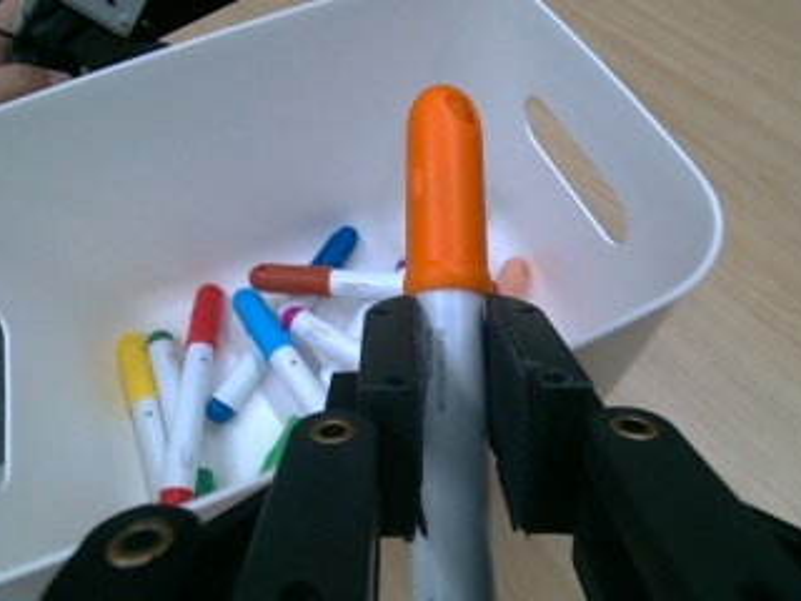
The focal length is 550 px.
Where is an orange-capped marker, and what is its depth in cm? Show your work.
Position in the image: (446, 199)
Opposite edges: (406, 190), (484, 190)
Apparent size = 484 − 406 = 78 px
Real size ≈ 1.7 cm
Distance from the camera = focal length × real size ÷ apparent size = 550 × 1.7 ÷ 78 = 12.0 cm
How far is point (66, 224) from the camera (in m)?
0.26
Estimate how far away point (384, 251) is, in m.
0.33
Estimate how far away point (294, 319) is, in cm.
28.9
